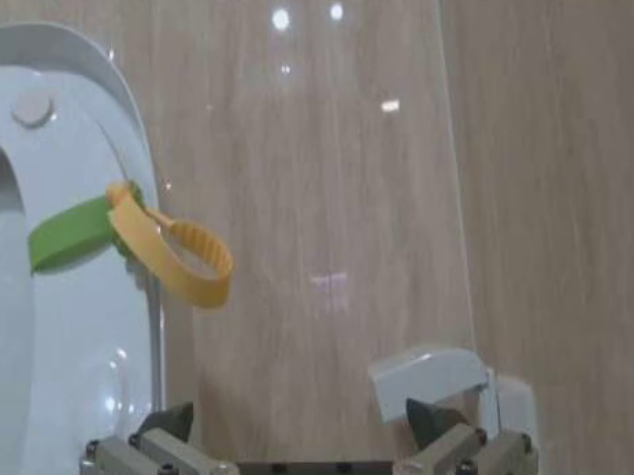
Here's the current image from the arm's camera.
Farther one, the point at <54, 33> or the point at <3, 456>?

the point at <54, 33>

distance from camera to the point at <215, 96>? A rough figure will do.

67 centimeters

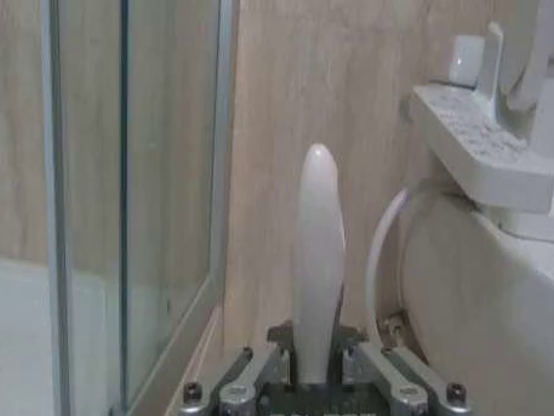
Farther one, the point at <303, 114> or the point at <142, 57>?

the point at <303, 114>

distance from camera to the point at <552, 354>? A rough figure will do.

33 centimeters

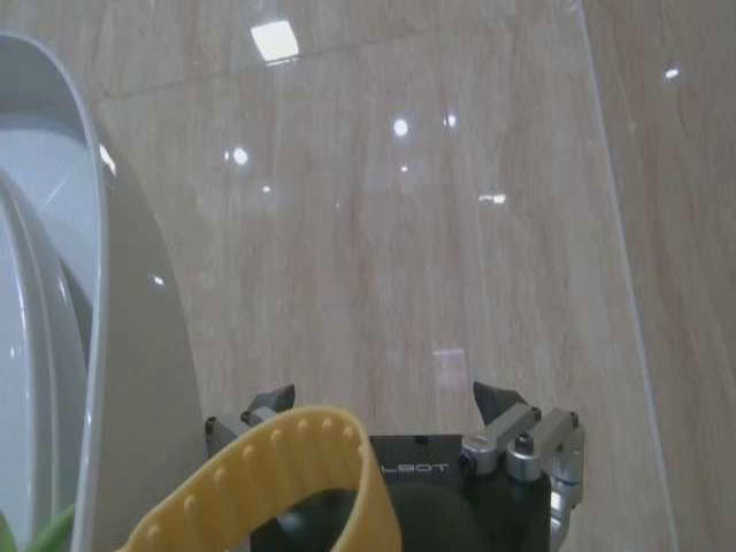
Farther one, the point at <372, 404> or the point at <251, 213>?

the point at <251, 213>

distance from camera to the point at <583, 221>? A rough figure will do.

45 centimeters

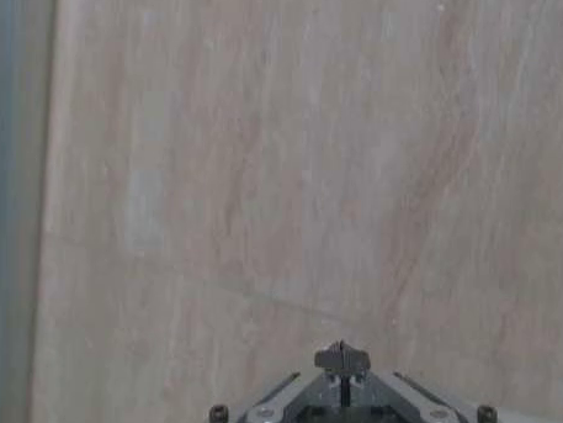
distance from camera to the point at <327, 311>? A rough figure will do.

42 centimeters

